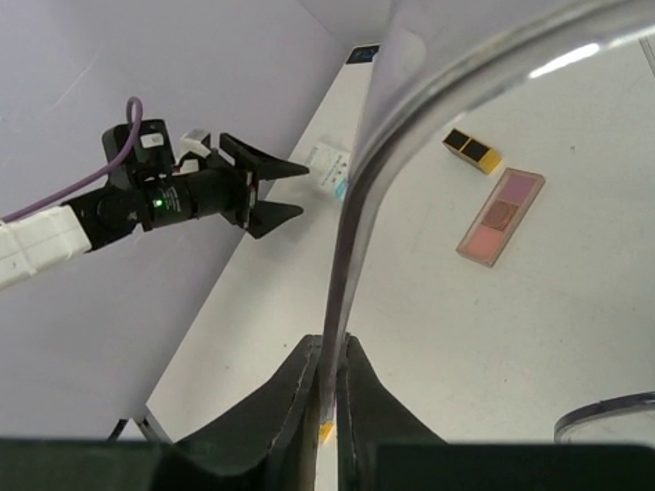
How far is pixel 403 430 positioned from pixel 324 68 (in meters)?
0.956

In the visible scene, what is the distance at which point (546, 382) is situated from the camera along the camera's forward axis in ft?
1.419

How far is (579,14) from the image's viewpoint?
2.75 inches

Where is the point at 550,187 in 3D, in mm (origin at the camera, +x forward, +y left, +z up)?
(526, -219, 57)

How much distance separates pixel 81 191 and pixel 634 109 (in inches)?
27.34

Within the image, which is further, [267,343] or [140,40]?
[140,40]

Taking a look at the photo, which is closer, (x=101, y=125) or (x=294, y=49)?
(x=101, y=125)

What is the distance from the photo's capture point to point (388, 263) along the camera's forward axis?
0.638m

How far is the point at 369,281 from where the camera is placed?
645 millimetres

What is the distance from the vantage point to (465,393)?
479 millimetres

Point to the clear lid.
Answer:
(465, 72)

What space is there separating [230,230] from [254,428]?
0.865m

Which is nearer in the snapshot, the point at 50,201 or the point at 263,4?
the point at 50,201

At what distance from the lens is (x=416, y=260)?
1.987 feet

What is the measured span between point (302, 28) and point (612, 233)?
660mm

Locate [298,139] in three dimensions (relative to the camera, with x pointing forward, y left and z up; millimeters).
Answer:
(970, 50, 185)

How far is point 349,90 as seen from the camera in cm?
89.7

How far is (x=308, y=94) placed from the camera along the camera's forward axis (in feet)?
3.163
